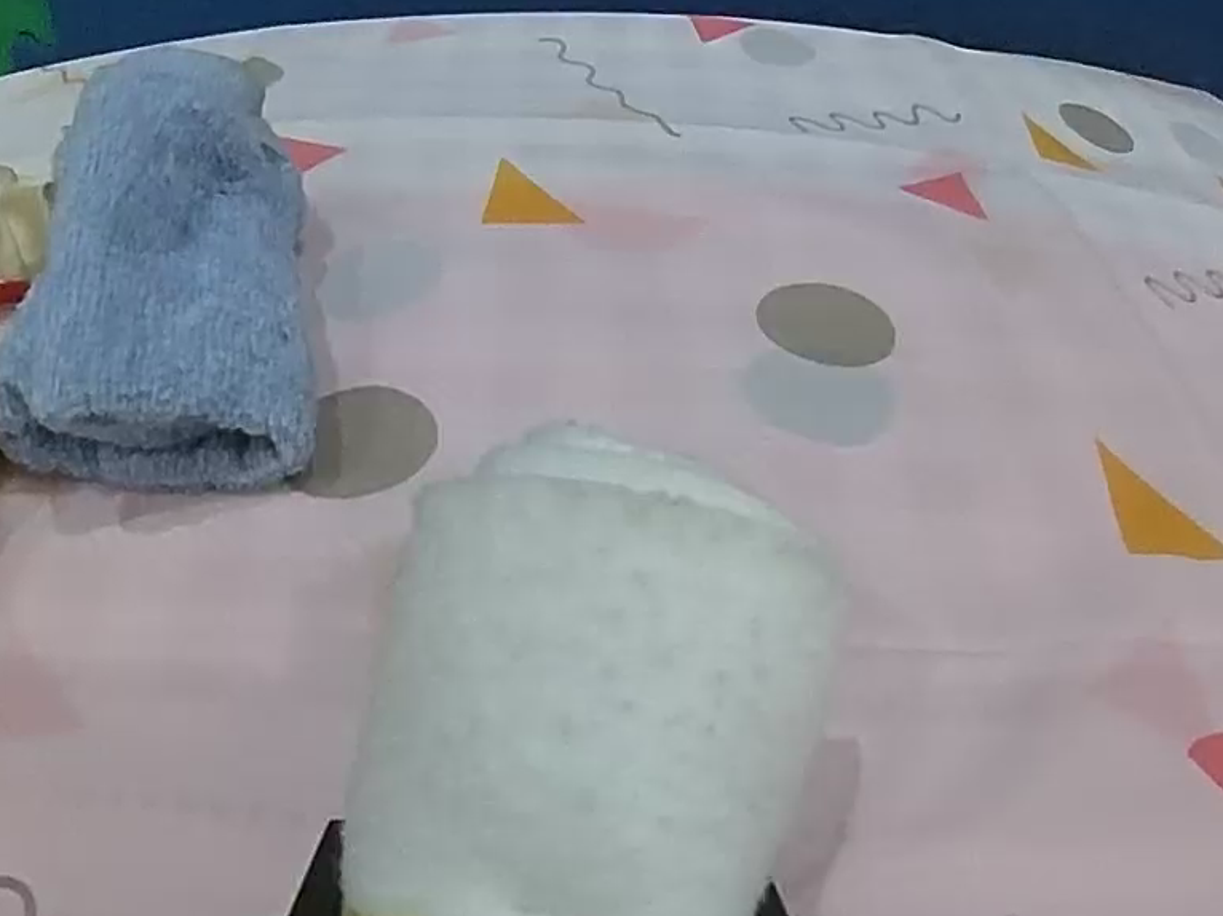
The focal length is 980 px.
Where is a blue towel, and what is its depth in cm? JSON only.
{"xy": [150, 366], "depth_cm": 15.1}
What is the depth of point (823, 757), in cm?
13.6
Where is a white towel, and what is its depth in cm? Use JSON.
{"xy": [604, 669], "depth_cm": 9.0}
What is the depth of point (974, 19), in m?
0.327
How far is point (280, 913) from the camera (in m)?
0.122
